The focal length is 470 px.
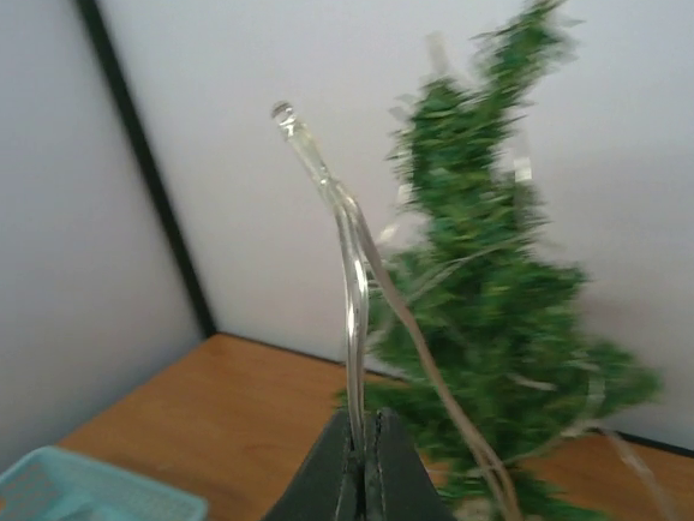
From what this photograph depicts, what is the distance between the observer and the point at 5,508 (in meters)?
0.57

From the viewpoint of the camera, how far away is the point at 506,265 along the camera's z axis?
0.879 ft

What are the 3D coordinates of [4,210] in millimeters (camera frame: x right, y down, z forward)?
(-529, -77, 734)

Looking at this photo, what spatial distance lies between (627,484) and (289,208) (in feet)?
1.86

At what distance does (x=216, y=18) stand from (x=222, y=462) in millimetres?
611

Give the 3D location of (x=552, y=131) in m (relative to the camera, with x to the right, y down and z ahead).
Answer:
(0.208, -0.130, 0.468)

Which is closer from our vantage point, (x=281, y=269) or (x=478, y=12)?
(x=478, y=12)

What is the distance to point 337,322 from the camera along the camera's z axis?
792 mm

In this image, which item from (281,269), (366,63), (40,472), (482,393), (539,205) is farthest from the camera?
(281,269)

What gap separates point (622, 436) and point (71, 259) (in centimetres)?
88.0

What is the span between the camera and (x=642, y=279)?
476mm

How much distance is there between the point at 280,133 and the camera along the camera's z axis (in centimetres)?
68.3

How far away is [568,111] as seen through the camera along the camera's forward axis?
1.482 feet

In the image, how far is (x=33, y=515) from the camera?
0.59m

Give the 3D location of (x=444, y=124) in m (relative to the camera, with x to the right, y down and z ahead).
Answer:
(0.052, -0.073, 0.250)

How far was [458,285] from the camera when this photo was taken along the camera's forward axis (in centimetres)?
27.9

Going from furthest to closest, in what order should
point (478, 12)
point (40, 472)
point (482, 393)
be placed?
point (40, 472) > point (478, 12) > point (482, 393)

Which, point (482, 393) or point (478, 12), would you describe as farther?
point (478, 12)

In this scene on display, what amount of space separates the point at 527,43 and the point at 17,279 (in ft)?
2.69

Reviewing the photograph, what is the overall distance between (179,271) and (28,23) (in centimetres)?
48.3

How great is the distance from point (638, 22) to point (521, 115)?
0.12 metres

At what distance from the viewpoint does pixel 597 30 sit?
410 mm

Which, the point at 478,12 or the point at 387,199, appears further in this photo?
the point at 387,199
